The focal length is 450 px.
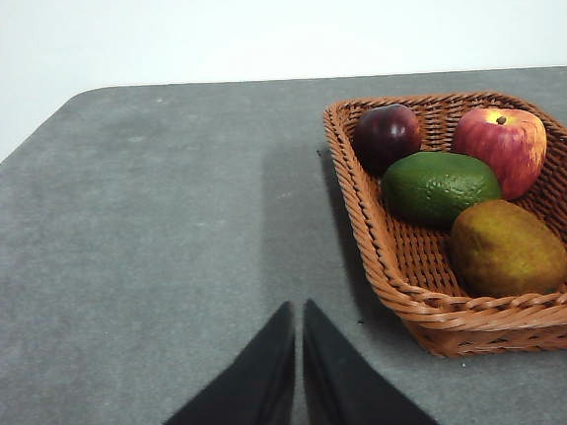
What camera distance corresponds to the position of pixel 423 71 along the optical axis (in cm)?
70.0

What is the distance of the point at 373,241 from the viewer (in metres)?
0.246

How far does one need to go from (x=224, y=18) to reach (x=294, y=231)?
1.381ft

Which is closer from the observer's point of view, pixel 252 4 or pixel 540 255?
pixel 540 255

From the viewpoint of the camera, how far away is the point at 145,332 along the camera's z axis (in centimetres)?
27.7

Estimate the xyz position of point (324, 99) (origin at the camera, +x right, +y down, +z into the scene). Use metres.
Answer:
(0.058, -0.158, 0.620)

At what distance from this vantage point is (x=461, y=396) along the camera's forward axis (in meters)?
0.231

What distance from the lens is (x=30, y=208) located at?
402 millimetres

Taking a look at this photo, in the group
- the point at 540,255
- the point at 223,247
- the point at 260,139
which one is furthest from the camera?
the point at 260,139

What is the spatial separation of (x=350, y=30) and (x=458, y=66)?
0.607 feet

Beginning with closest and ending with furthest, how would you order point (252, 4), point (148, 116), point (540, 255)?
point (540, 255), point (148, 116), point (252, 4)

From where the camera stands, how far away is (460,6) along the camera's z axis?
0.650 m

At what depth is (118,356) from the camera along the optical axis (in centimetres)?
26.4

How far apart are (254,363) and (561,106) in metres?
0.620

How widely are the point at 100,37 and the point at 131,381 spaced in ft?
1.838

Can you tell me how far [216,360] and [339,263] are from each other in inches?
4.43

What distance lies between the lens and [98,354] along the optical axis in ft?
0.869

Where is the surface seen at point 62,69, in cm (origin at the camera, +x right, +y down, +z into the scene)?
(-32.6, -21.2, 67.4)

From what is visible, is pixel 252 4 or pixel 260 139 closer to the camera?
pixel 260 139

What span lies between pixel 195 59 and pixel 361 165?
385 millimetres

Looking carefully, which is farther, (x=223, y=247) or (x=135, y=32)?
(x=135, y=32)

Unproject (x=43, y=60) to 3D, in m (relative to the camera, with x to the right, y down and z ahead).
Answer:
(-0.349, -0.222, 0.667)

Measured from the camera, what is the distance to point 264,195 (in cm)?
40.6
